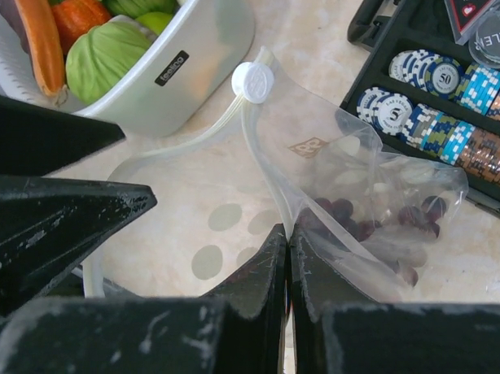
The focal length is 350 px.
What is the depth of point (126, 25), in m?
0.376
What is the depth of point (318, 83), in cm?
42.3
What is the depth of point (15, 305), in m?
0.154
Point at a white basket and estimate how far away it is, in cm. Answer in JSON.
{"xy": [208, 32], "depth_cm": 37.3}
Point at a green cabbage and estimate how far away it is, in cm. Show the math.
Pixel: (107, 50)
Opposite edges: (69, 89), (133, 25)
Span in pixels = sqrt((133 - 69)^2 + (89 - 25)^2) = 91 px
Real span: about 9.4 cm
Distance from the camera = focal length * real span / span in pixels = 350 * 9.4 / 91 = 36.2 cm
